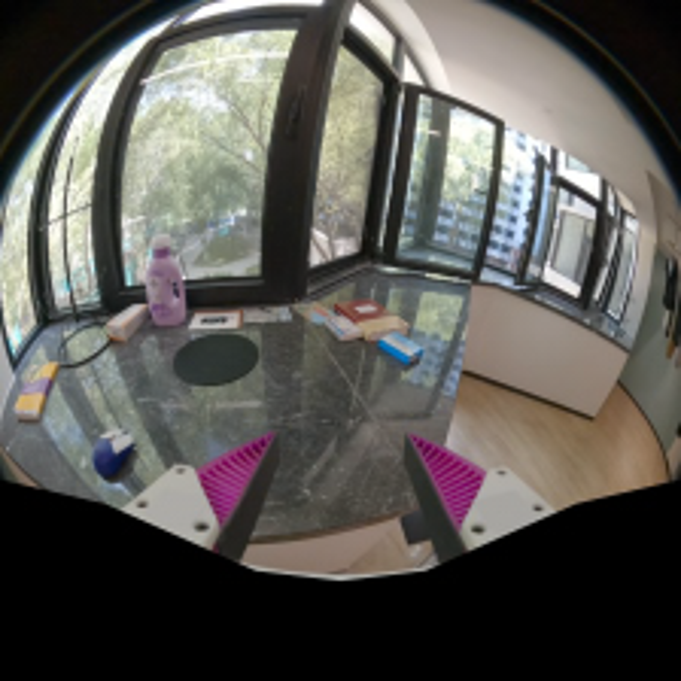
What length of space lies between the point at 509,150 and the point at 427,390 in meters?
1.822

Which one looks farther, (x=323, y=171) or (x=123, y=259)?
(x=323, y=171)

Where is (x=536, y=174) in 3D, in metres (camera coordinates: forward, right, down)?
(1.193, 1.406, -1.184)

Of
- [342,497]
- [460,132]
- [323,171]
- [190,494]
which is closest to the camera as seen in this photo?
[190,494]

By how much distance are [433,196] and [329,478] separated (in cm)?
143.9

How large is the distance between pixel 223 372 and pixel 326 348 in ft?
0.882

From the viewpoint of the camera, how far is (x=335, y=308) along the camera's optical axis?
0.876 meters

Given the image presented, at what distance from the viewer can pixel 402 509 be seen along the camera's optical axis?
0.327m

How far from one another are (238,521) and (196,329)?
2.366ft

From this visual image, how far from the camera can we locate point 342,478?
1.214ft

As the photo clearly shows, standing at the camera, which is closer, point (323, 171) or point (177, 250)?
point (177, 250)

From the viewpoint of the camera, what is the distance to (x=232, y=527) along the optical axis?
7.0 centimetres

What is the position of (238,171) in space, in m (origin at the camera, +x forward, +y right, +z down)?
(0.659, -0.317, -0.521)

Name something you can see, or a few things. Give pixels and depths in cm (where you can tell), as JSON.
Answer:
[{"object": "red box", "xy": [366, 311], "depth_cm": 83.8}, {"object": "glass table", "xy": [305, 411]}, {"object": "purple bottle", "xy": [165, 284], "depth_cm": 61.9}]

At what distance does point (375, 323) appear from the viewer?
77.7cm

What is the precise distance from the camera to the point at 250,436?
16.39 inches

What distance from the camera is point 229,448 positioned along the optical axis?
38.5 cm

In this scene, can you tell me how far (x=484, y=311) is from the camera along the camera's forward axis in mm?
1810
